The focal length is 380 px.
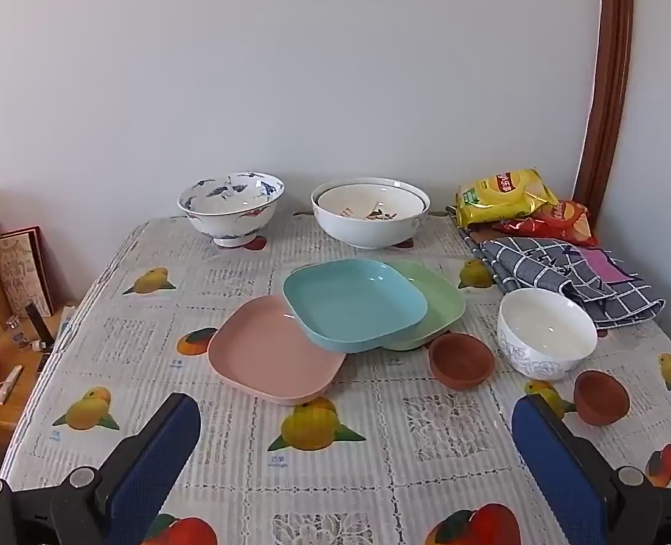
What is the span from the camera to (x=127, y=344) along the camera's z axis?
408 millimetres

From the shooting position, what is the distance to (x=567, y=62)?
58.9 centimetres

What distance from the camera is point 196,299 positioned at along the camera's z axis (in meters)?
0.485

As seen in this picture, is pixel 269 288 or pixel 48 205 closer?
pixel 269 288

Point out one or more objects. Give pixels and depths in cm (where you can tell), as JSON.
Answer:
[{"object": "plain white bowl", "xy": [545, 334], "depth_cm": 39.4}, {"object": "green plate", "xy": [439, 294], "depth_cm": 46.9}, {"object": "fruit-print tablecloth", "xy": [326, 475], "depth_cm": 28.4}, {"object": "blue plate", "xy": [355, 305], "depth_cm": 42.5}, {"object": "pink plate", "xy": [271, 354], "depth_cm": 39.8}, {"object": "blue-patterned bowl", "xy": [231, 205]}]

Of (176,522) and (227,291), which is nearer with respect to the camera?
(176,522)

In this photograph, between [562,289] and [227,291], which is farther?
[227,291]

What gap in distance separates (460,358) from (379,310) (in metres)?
0.105

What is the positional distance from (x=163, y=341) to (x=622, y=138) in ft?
3.058

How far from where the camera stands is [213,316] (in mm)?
459

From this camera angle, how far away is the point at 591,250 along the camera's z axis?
0.530 metres

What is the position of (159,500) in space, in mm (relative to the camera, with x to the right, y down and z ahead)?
(-44, 54, 71)

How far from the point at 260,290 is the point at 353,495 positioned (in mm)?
305

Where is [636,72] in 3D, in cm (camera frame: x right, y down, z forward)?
(62.0, -43.6, 50.8)

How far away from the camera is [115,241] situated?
0.725 metres

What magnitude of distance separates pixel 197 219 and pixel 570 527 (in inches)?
22.49

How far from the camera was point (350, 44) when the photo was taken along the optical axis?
580 mm

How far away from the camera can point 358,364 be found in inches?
15.57
